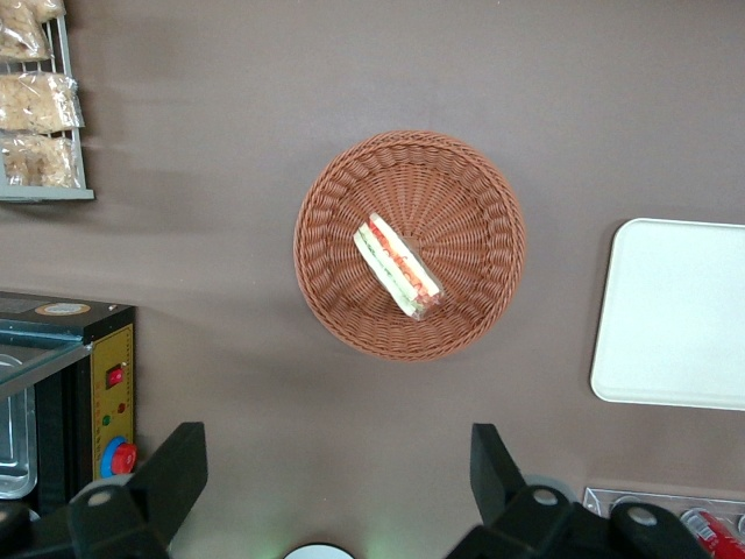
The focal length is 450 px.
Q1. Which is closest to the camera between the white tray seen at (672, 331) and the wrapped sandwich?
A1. The wrapped sandwich is closer.

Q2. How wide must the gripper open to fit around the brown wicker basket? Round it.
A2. 0.29 m or so.

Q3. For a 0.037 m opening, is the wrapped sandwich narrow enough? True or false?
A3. false

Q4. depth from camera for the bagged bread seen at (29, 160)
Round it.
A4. 0.58 m, roughly.

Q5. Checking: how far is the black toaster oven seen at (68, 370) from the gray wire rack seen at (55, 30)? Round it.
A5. Roughly 0.43 m in a straight line.

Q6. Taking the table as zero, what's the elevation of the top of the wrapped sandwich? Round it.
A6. Its top is 0.12 m up.

